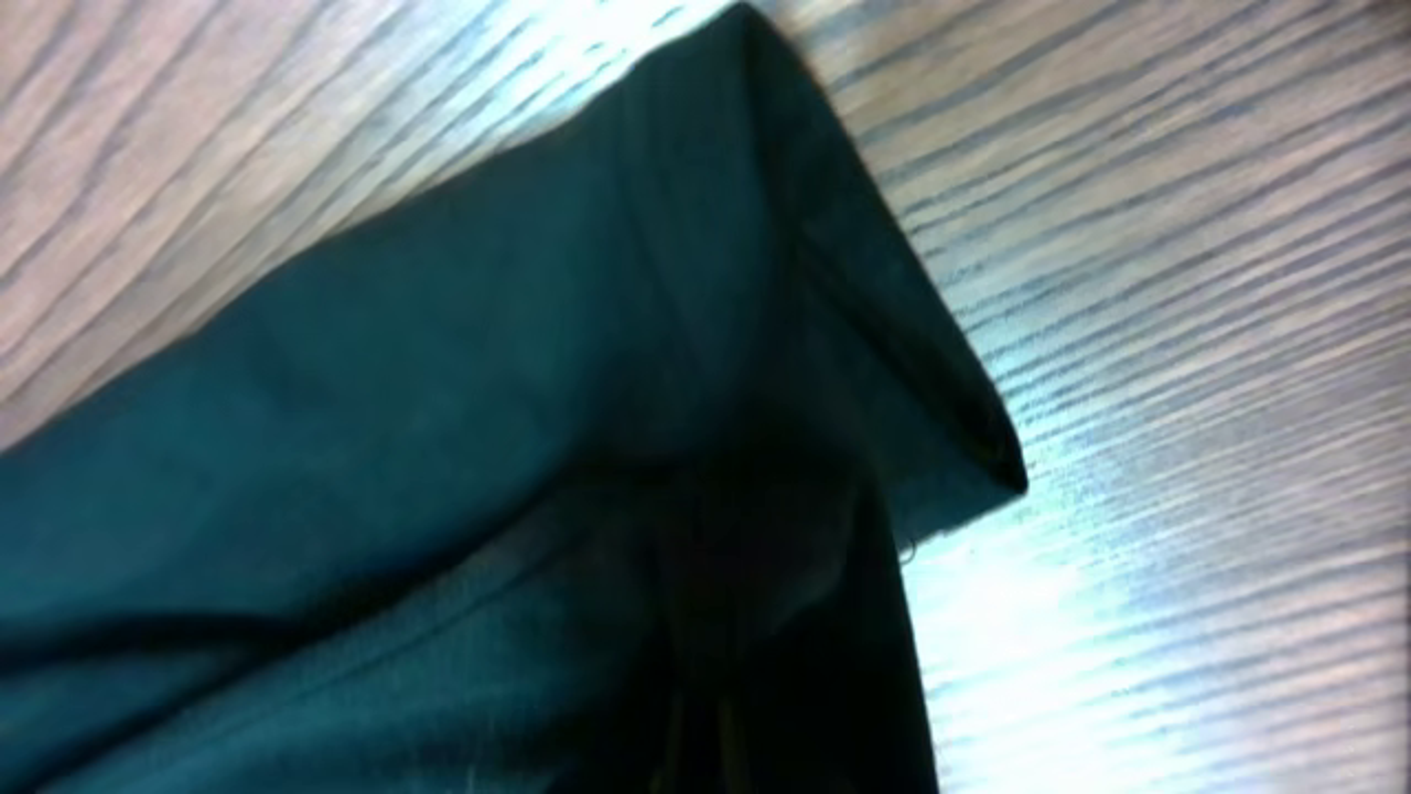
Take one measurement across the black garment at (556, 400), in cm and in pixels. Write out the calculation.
Actual size ~ 21.6 cm
Endpoints: (89, 400), (997, 400)
Size in pixels = 997 - 89 = 908 px
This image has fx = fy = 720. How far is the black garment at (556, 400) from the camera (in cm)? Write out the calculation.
Distance = focal length * actual size / size in pixels = 720 * 21.6 / 908 = 17.1 cm
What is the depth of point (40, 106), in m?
0.144
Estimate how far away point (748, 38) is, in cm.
12.2
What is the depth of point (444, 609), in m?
0.183
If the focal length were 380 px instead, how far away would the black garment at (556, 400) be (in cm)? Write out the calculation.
Distance = focal length * actual size / size in pixels = 380 * 21.6 / 908 = 9.0 cm
